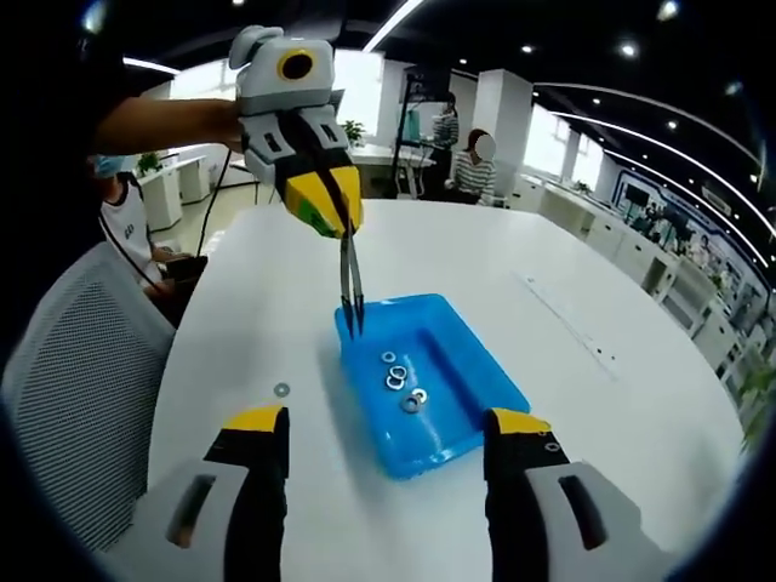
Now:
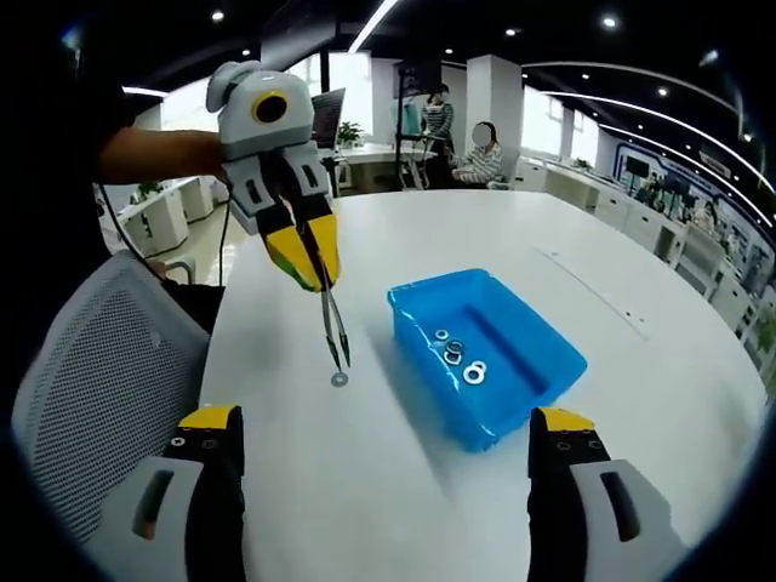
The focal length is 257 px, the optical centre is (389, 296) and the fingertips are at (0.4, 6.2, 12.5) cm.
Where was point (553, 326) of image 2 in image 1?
[500, 364]
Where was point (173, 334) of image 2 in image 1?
[142, 328]
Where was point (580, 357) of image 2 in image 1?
[524, 400]
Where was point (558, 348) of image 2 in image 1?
[502, 388]
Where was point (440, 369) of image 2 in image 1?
[378, 393]
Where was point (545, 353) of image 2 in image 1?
[488, 390]
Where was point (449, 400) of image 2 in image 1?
[380, 427]
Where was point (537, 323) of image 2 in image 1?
[485, 358]
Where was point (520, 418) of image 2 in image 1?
[452, 453]
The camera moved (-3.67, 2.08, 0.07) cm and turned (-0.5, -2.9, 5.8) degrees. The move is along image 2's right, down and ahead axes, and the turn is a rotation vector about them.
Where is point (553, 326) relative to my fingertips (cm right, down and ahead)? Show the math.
Same point in image 1: (500, 364)
Lens distortion: too large to triangulate
Depth ≈ 27.8 cm
Right of the camera ≈ 20.8 cm
Down from the camera ≈ 3.9 cm
Offset = (right, down, depth) - fingertips = (20.8, 3.9, 27.8) - (0.4, 6.2, 12.5) = (20.4, -2.3, 15.3) cm
Would the fingertips close on that exact spot? no
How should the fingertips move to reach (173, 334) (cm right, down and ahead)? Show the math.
Same point in image 1: (142, 328)
Lens distortion: too large to triangulate
Depth ≈ 21.5 cm
Right of the camera ≈ -24.8 cm
Down from the camera ≈ 4.3 cm
Offset = (right, down, depth) - fingertips = (-24.8, 4.3, 21.5) - (0.4, 6.2, 12.5) = (-25.2, -1.9, 9.0) cm
Would the fingertips close on that exact spot? no
